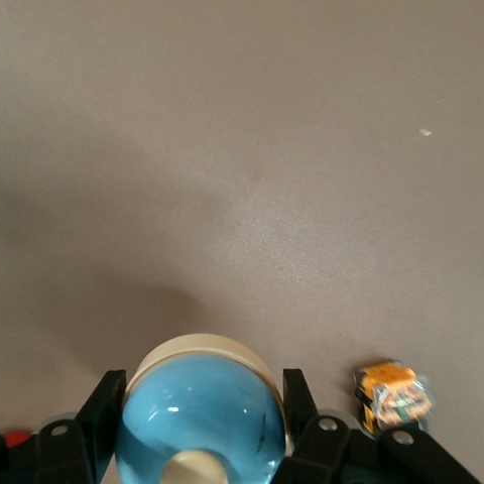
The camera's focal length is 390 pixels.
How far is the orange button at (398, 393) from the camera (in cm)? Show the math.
True size ≈ 3.9 cm
Endpoints: (358, 401), (426, 388)
Size in pixels = √((426 − 358)² + (401 − 388)²) = 69 px
Depth = focal length × true size ÷ size in pixels = 390 × 3.9 ÷ 69 = 22.0 cm
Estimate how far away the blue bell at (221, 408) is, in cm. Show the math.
True size ≈ 5.2 cm
Endpoints: (123, 408), (282, 408)
Size in pixels = 282 − 123 = 159 px
Depth = focal length × true size ÷ size in pixels = 390 × 5.2 ÷ 159 = 12.8 cm
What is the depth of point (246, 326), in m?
0.229
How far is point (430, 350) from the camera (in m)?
0.245
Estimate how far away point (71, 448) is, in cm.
10.2
